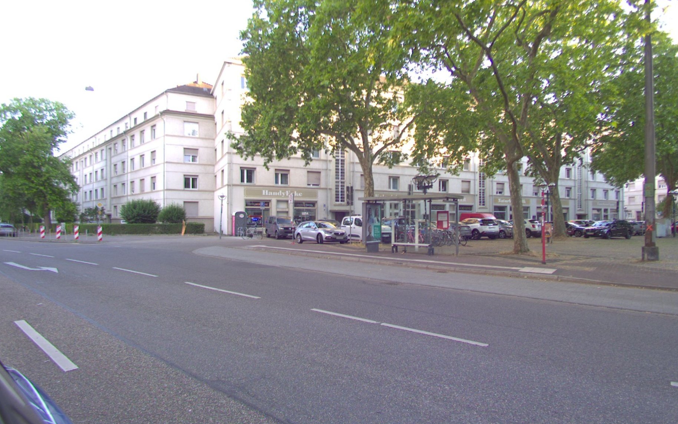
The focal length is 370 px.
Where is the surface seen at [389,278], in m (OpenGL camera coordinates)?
(1.48, -1.93, -10.97)

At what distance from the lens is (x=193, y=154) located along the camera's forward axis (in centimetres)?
4276

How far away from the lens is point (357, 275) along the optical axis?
11.3m

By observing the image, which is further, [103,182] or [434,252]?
[103,182]

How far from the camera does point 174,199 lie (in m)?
41.6

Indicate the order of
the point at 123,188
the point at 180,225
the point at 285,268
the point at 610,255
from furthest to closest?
the point at 123,188 → the point at 180,225 → the point at 610,255 → the point at 285,268

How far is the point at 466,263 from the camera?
13.2 meters

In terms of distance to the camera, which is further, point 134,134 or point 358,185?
point 134,134

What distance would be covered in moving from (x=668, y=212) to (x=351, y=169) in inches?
2788

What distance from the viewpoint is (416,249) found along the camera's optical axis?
19.6m

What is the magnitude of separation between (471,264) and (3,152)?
5388 centimetres

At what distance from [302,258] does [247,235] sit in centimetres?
1537

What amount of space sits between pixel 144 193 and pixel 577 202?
6413cm

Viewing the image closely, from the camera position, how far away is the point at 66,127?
160ft

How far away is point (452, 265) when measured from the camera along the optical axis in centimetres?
1283

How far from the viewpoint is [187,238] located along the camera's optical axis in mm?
33026

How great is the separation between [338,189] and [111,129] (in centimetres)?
3978

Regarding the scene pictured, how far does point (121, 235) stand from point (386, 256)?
30569 mm

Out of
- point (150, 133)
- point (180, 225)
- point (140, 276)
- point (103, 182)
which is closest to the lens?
point (140, 276)

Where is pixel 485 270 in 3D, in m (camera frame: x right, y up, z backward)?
(4.63, -1.81, -11.76)

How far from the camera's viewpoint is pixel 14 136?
142 feet

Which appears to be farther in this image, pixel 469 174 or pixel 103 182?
pixel 103 182

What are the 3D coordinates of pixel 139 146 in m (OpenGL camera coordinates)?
(-25.50, 8.07, -46.77)
